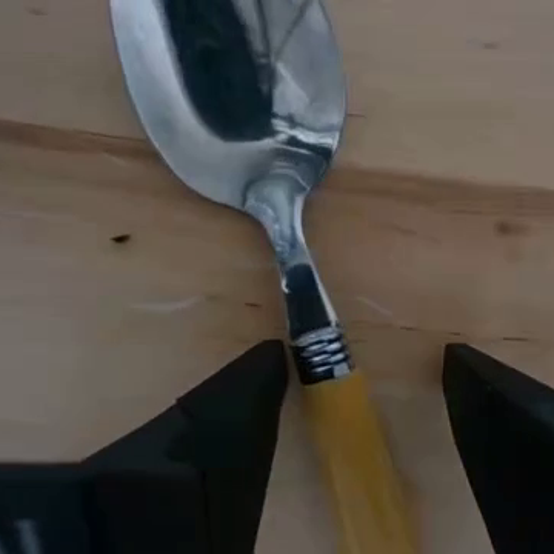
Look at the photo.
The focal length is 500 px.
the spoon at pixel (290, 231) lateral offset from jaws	1.6 centimeters to the left
